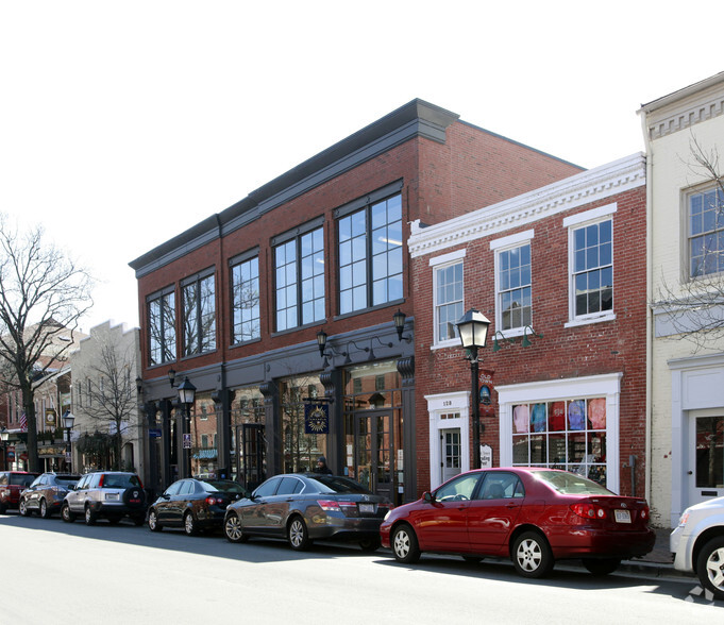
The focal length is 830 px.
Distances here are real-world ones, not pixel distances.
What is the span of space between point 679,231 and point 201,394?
21932 millimetres

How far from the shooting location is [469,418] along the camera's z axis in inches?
751

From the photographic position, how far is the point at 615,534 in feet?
33.7

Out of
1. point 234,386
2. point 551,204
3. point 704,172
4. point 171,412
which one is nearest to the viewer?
point 704,172

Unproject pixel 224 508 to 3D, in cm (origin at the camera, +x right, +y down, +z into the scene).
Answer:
(-313, 448, 1892)

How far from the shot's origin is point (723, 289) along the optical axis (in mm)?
13789

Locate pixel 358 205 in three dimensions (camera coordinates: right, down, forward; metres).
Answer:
(-0.09, -2.99, 23.20)

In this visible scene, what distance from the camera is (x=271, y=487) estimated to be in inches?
637

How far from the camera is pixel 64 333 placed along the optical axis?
65.5 m

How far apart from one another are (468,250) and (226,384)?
544 inches

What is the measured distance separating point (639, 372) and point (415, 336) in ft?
21.8

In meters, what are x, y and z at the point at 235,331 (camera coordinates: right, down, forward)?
(-4.59, 0.67, 30.03)

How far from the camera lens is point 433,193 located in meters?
21.5

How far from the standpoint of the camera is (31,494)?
29.0m

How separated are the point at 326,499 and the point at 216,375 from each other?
17.1 m

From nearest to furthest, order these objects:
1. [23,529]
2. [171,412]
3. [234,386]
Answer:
[23,529] → [234,386] → [171,412]

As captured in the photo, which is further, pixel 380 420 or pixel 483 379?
pixel 380 420

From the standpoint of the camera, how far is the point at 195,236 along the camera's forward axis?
3281cm

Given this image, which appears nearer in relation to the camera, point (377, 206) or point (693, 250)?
point (693, 250)

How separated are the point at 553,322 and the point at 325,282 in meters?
8.89

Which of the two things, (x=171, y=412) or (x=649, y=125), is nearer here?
(x=649, y=125)

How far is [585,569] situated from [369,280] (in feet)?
40.1

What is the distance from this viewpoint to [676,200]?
49.0ft
